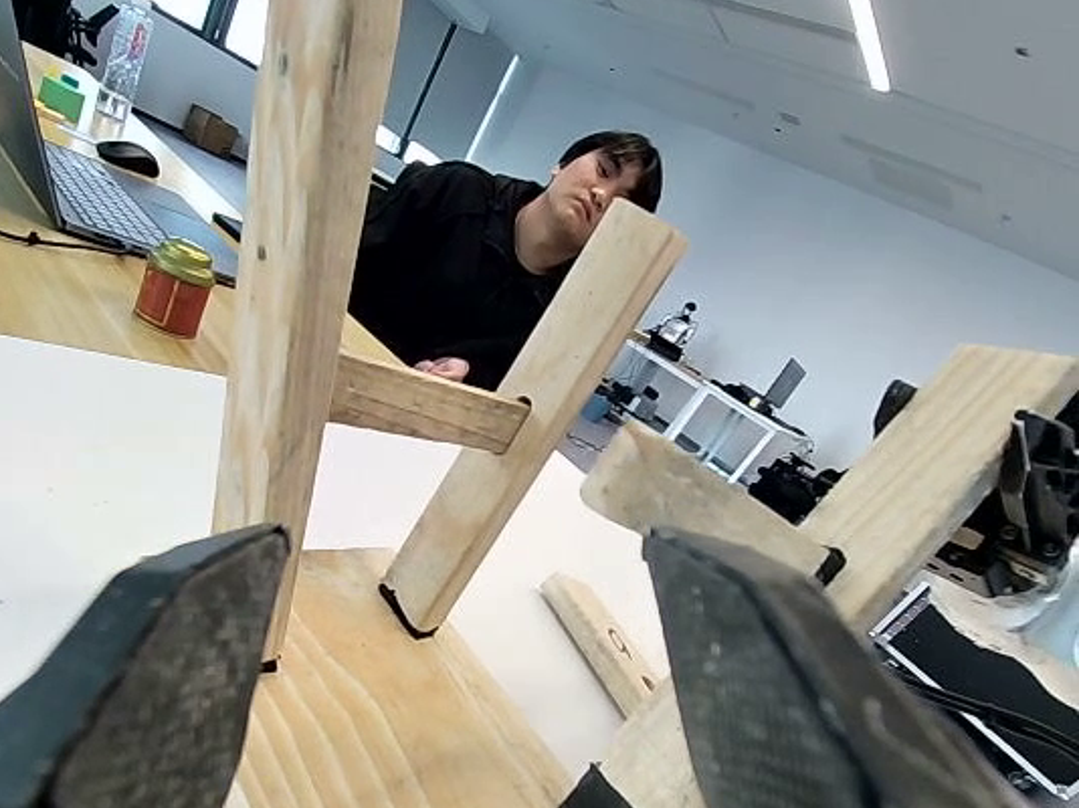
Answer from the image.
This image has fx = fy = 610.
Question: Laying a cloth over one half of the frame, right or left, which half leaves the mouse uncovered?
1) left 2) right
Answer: 2) right

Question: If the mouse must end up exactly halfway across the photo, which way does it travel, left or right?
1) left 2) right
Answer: 2) right

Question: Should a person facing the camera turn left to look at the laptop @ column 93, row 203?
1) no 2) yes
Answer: 1) no

